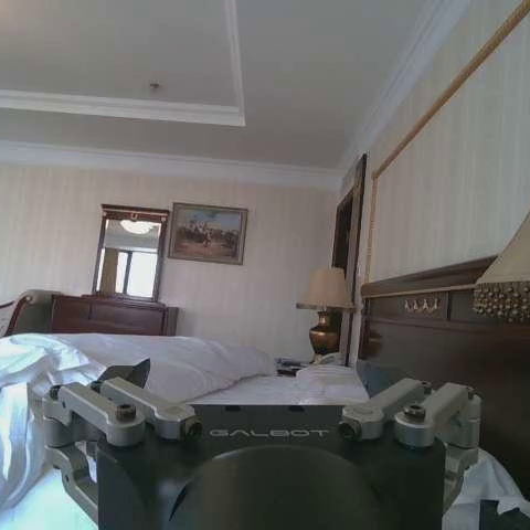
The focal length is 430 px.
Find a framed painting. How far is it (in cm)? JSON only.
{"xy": [205, 232], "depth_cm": 448.7}
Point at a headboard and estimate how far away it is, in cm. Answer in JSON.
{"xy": [421, 328], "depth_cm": 172.2}
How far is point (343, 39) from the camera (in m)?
2.362
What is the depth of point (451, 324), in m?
1.458
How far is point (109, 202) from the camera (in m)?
4.574
